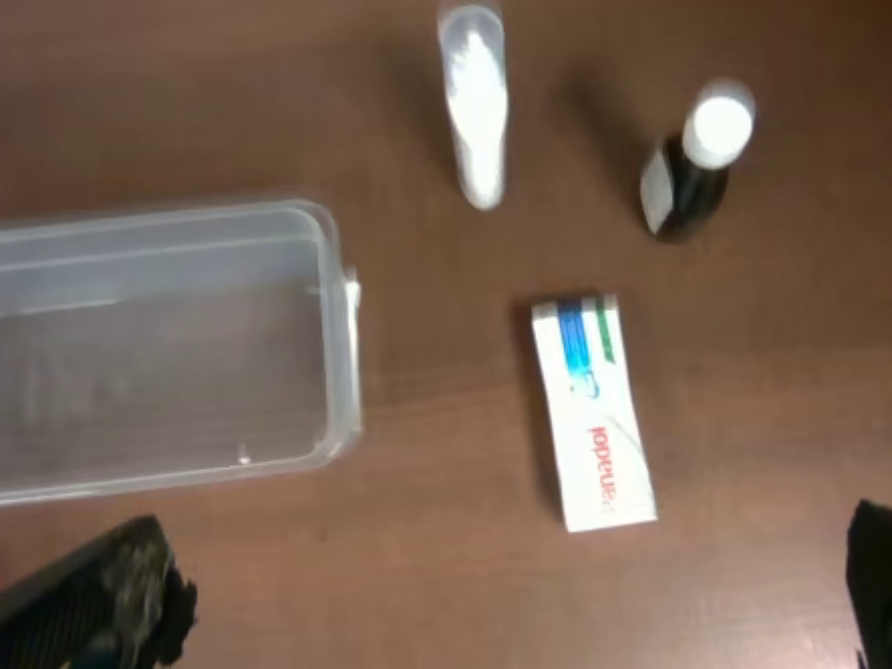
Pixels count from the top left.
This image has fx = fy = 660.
> Based on this wrist cam shot, is the dark bottle seen at <685, 172> left of where the TCP is now?
no
> Ignoring left-right and up-down, how far ahead of the fingers along the tool axis is the container seen at <105, 355>?
28.7 centimetres
> You're trying to reach the container seen at <105, 355>. Move left or right?
left
> In the direction the fingers point, how far is the dark bottle seen at <685, 172> ahead of the jaws?
27.9 centimetres
